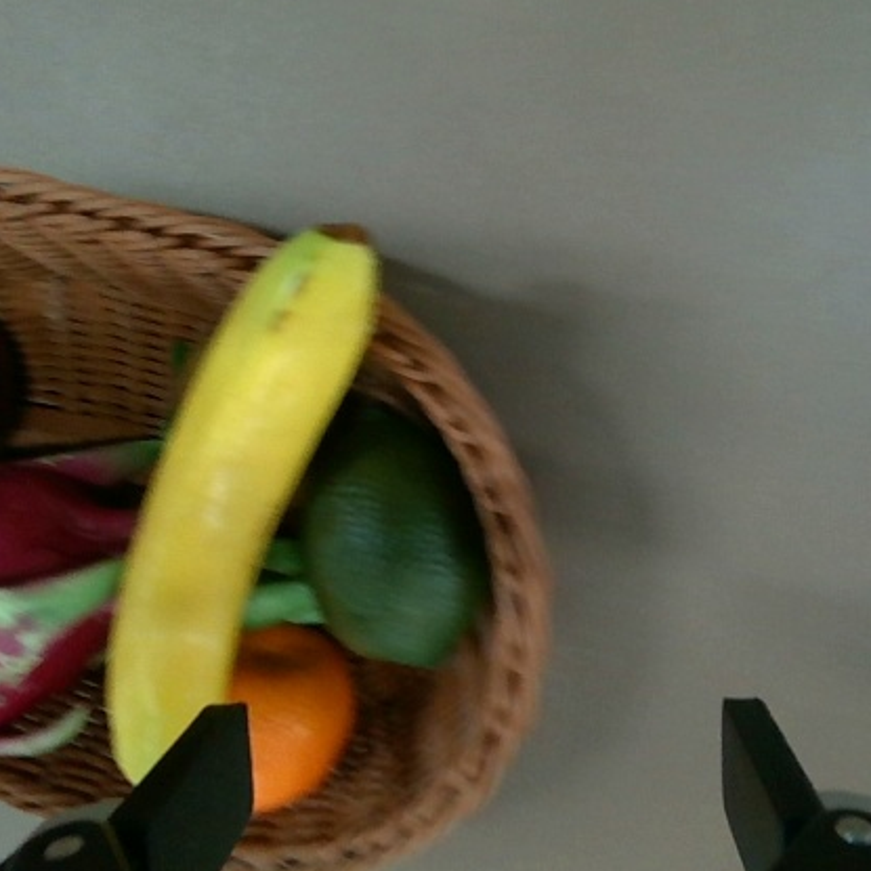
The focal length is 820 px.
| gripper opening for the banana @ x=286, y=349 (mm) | 40 |
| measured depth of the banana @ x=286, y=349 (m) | 0.228 |
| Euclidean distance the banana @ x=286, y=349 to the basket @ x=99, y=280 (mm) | 148 |
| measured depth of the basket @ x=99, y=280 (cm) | 32.5 |
